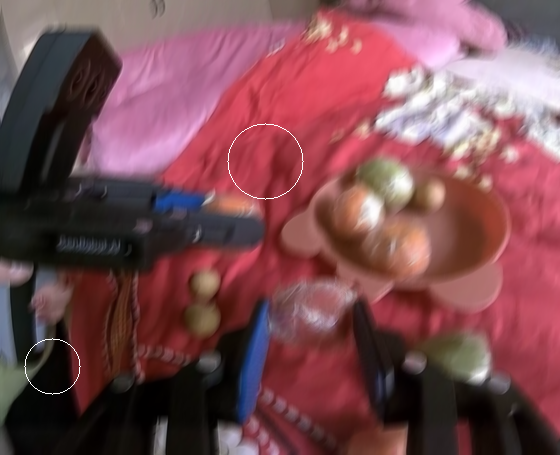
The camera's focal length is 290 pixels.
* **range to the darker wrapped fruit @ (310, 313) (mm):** 105
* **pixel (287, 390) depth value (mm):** 147
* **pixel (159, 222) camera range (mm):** 116
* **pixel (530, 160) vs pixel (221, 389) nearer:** pixel (221, 389)
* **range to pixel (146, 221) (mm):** 110
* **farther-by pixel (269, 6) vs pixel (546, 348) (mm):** 2178
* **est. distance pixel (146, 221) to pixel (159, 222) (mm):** 7
